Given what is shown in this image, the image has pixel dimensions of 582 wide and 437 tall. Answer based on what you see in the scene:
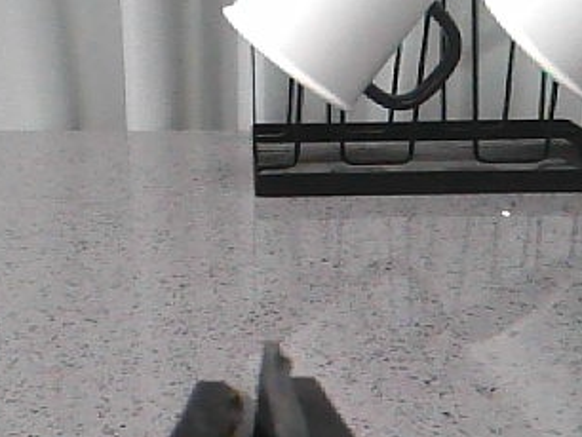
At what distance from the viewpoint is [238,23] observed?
0.505m

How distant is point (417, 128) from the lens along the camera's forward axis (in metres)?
0.648

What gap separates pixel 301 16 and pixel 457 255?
14.8 cm

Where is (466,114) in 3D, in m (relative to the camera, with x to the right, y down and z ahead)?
(0.125, -0.074, 0.675)

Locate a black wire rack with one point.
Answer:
(438, 149)

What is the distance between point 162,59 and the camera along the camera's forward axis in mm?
692

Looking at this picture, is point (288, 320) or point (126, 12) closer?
point (288, 320)

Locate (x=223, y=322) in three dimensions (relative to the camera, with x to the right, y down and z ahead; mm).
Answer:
(-28, 43, 389)

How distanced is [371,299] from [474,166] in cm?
19.6

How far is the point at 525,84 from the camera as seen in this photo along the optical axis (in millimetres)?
693

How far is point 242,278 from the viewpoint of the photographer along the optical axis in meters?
0.436

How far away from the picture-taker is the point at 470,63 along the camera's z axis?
65.9 cm

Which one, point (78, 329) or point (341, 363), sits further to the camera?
point (78, 329)

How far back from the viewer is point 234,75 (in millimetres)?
709

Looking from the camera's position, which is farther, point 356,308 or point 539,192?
point 539,192

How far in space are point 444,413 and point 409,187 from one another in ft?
0.827

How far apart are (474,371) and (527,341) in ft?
0.120

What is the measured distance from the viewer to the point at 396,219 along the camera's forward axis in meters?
0.516
